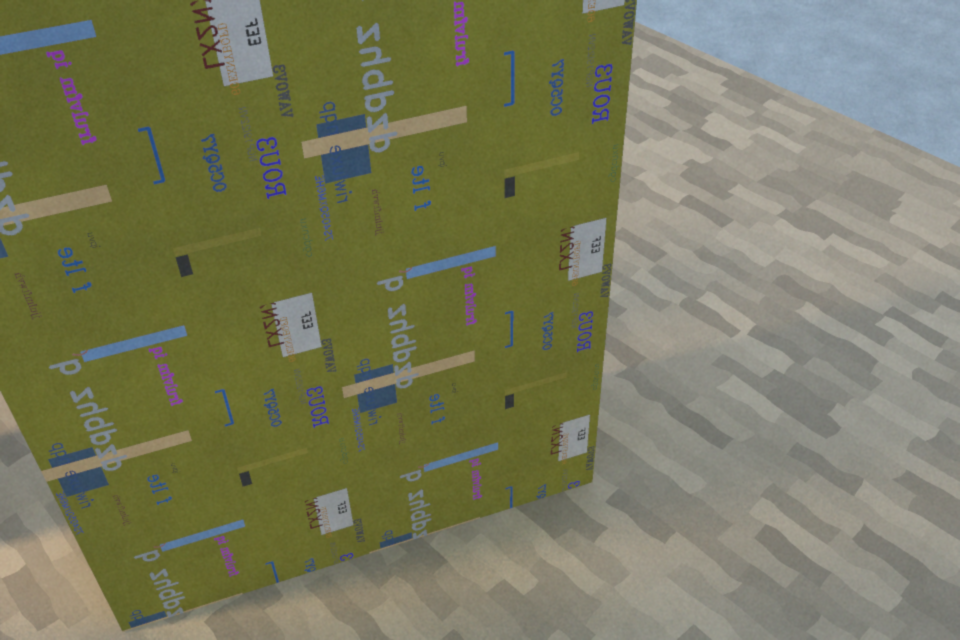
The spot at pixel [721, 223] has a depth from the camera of 0.592 metres.
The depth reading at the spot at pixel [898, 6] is 2.063 metres.
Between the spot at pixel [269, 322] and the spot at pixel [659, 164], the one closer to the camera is the spot at pixel [269, 322].
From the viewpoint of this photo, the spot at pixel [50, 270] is 0.293 metres away.
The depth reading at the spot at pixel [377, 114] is 0.297 metres.
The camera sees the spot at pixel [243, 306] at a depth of 0.327 metres.
